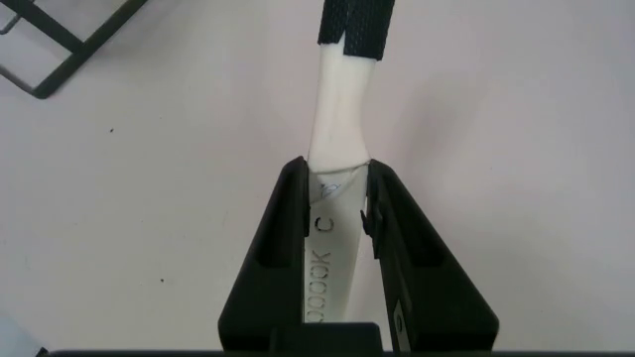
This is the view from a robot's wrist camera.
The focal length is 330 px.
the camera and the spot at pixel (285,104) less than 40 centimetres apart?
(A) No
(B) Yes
(B) Yes
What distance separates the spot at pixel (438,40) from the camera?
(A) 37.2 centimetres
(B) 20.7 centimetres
(B) 20.7 centimetres
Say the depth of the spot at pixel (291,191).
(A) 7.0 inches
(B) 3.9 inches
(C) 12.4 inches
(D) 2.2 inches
(B) 3.9 inches
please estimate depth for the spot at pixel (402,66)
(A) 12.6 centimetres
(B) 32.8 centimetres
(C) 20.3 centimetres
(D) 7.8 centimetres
(C) 20.3 centimetres
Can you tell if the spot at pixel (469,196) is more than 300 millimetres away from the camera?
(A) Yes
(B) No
(B) No
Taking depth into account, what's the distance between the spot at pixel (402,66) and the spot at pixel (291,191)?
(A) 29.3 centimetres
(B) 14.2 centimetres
(B) 14.2 centimetres
